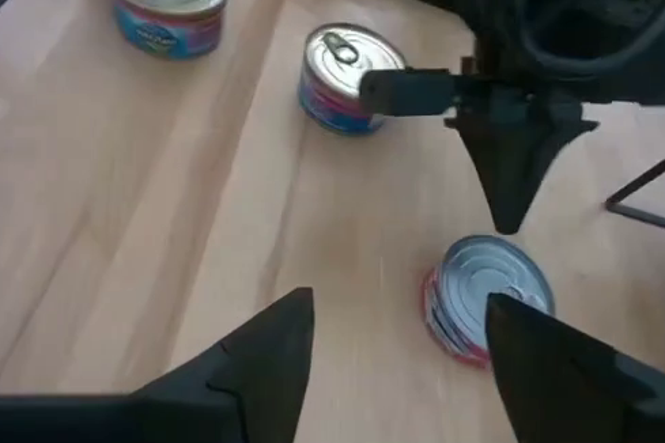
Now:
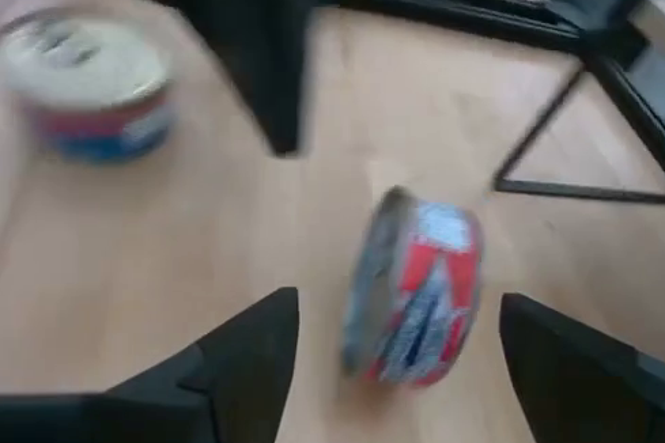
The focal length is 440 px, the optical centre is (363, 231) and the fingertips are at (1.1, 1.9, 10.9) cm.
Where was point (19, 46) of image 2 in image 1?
[320, 42]
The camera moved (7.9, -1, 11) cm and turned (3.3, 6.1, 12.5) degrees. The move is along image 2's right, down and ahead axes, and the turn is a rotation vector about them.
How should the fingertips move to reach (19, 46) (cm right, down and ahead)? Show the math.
Same point in image 1: (320, 42)
Lens distortion: small
Corrected for the turn = (320, 42) rotated by (-3.3, -6.1, -12.5) degrees = (236, 86)
Disparity in x = 236 − 19 = 217 px
Pixels from centre = 236 − 363 = -127 px
Depth = (focal length × move right − pixels from centre × move ahead) ÷ disparity = (440 × 7.9 − (-127) × 11) ÷ 217 = (3476 − (-1397)) ÷ 217 = 4873 ÷ 217 = 22.5 cm
Right of the camera ≈ -17.8 cm
Down from the camera ≈ -9.6 cm
Offset = (right, down, depth) − fingertips = (-17.8, -9.6, 22.5) − (1.1, 1.9, 10.9) = (-18.9, -11.5, 11.6) cm
If I closed now, would that point be between the fingertips? no
